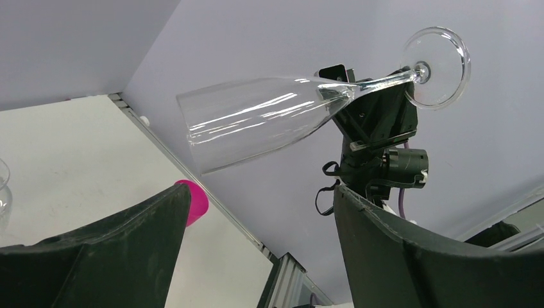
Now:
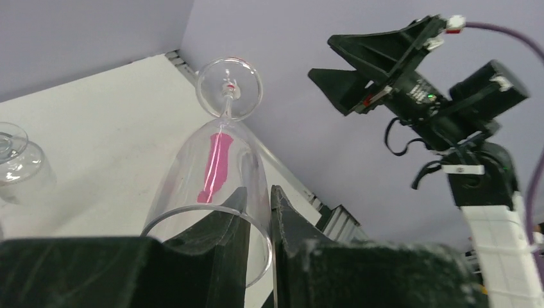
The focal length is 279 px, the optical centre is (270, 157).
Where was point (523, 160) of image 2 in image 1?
[432, 202]
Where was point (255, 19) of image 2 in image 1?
[215, 73]
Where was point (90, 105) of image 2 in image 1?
[18, 142]
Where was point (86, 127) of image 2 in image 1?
[11, 168]
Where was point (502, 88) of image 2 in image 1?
moved
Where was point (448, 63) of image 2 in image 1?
hidden
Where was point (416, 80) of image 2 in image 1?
moved
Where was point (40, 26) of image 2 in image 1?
out of view
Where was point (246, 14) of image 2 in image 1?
[207, 68]
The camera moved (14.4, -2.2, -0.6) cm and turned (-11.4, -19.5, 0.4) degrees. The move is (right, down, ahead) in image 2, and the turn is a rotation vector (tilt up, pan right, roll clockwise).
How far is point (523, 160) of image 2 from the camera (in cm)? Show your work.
In image 1: (432, 202)
Lens distortion: small
With the camera's turn undone = (432, 202) rotated by (11.4, 19.5, -0.4) degrees = (594, 149)
Parallax in x = 594 - 523 = 71 px
Pixels from centre = 594 - 270 = 324 px
Depth = (focal length * move right - pixels from centre * move ahead) / parallax = (279 * 14.4 - 324 * (-0.6)) / 71 = (4017.6 - (-194.4)) / 71 = 4212 / 71 = 59.3 cm
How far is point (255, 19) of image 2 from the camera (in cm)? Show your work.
In image 1: (215, 73)
Lens distortion: small
With the camera's turn undone = (215, 73) rotated by (11.4, 19.5, -0.4) degrees = (310, 8)
Parallax in x = 310 - 255 = 55 px
Pixels from centre = 310 - 270 = 40 px
Depth = (focal length * move right - pixels from centre * move ahead) / parallax = (279 * 14.4 - 40 * (-0.6)) / 55 = (4017.6 - (-24)) / 55 = 4041.6 / 55 = 73.5 cm
